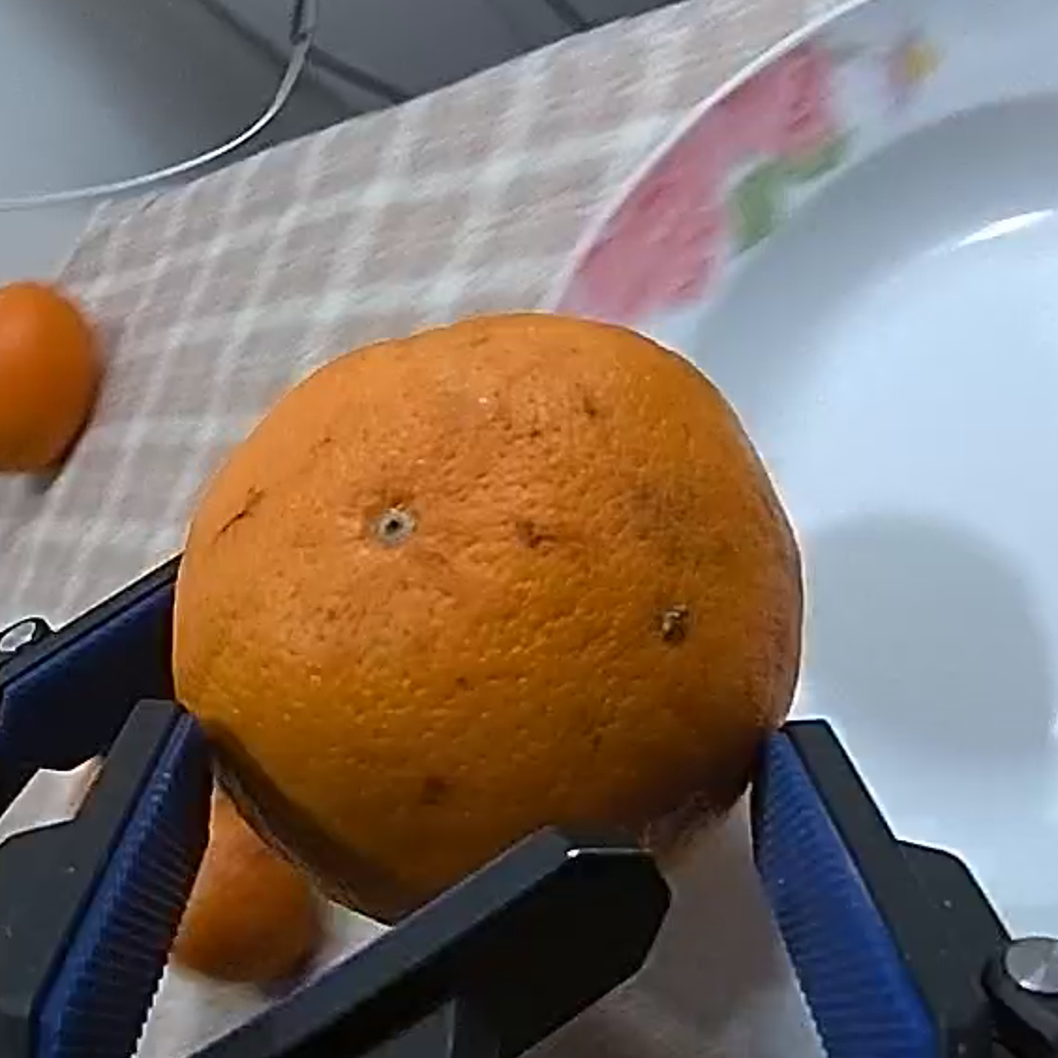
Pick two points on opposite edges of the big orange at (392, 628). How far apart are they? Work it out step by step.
Actual size ≈ 6.6 cm
Opposite edges: (177, 686), (786, 525)
Size in the image = √((786 - 177)² + (686 - 525)²) = 630 px
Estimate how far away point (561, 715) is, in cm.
10.4
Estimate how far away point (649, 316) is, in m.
0.207
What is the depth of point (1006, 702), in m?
0.149
